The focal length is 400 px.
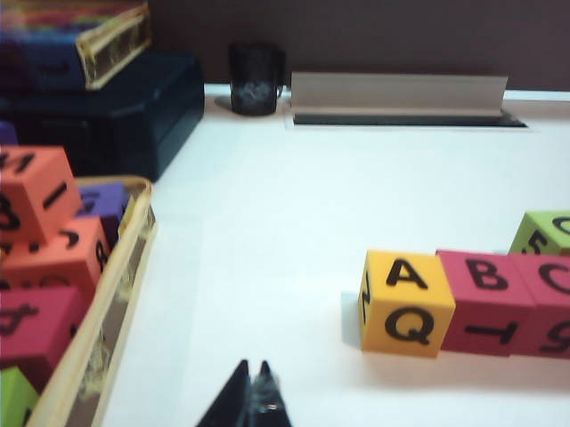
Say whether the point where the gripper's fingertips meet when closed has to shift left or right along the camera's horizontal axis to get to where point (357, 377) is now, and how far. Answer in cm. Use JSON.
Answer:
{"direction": "right", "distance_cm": 5.0}

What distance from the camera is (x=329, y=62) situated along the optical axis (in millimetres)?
689

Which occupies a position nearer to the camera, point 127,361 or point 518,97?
point 127,361

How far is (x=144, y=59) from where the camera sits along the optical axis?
22.07 inches

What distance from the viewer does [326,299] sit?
0.315 meters

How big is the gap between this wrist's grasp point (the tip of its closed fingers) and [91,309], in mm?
180

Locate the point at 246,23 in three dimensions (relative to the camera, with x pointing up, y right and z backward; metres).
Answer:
(0.305, -0.074, -0.646)

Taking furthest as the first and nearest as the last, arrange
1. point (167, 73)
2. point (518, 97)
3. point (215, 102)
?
point (518, 97), point (215, 102), point (167, 73)

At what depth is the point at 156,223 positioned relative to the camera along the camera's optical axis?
1.268 ft

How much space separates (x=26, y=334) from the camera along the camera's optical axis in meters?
0.211

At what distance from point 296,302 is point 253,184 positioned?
19.1 cm

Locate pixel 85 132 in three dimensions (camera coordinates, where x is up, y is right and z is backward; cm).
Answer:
(7.9, -20.0, -39.3)

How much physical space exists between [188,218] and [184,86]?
0.216m

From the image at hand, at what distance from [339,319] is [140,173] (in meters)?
0.269

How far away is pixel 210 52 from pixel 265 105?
0.131 metres

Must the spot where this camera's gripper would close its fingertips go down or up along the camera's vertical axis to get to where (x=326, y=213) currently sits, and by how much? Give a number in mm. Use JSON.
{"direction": "up", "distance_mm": 39}

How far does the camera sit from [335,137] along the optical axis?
0.588 metres

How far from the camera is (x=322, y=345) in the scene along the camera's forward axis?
27.8 centimetres

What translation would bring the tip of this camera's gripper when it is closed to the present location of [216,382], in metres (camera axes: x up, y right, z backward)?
(-0.066, -0.038, -0.156)

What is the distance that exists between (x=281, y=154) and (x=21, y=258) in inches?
13.12

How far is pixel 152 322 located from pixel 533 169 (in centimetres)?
49.0

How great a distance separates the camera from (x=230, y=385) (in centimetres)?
8.4

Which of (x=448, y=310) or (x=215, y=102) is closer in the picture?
(x=448, y=310)

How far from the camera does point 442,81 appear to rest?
0.691 m

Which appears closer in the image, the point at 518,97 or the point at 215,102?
the point at 215,102

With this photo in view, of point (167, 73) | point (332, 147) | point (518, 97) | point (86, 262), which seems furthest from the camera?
point (518, 97)

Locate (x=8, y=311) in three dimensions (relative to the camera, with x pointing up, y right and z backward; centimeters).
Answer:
(-5.4, -15.7, -22.4)
